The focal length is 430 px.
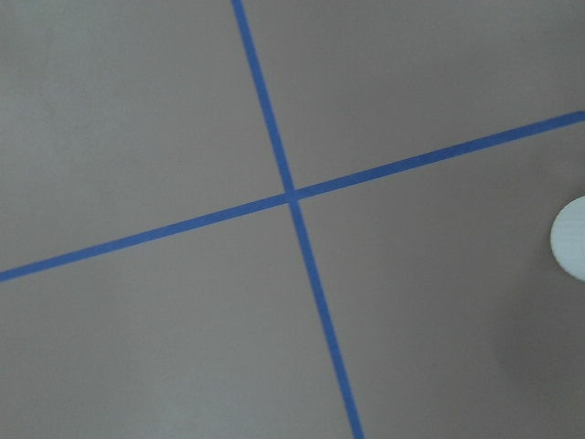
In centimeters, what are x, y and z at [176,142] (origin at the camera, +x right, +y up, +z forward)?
(-11.2, 7.7, 41.2)

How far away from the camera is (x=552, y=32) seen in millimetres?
370

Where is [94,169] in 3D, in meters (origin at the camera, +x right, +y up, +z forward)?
(-0.197, 0.052, 0.422)

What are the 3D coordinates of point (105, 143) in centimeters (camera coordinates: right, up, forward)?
(-18.5, 7.8, 42.0)

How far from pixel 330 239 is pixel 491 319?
16.0 cm

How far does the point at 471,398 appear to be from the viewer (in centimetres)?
38.2

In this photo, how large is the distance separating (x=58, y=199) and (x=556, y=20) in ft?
1.620

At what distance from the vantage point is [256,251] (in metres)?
0.404

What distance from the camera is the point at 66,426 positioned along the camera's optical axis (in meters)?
0.429

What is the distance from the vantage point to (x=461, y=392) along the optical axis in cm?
38.3

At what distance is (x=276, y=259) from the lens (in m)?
0.401

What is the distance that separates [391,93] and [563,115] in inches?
5.88

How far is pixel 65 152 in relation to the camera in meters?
0.426

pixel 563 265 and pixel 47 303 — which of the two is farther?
pixel 47 303

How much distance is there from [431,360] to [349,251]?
12.3 cm

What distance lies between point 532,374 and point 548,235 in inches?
4.88

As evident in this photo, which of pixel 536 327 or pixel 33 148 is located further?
pixel 33 148

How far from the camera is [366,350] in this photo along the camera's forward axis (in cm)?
39.2

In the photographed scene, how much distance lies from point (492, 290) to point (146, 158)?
1.132 feet

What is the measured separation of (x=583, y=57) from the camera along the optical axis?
367mm
